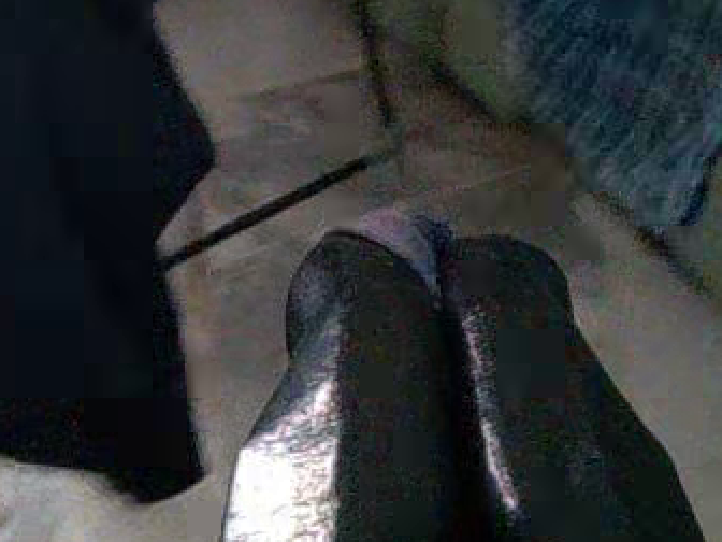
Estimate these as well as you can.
the spot at pixel (628, 265) distance from viewpoint (cm): 96
distance from the spot at pixel (521, 9) to the spot at pixel (473, 291) (cm): 49
farthest of the spot at pixel (473, 291) and the spot at pixel (224, 338): spot at pixel (224, 338)
depth of the spot at pixel (295, 437) (cm): 6
distance camera to the spot at pixel (127, 536) (cm): 81
depth reading for the spot at pixel (233, 201) (cm): 104
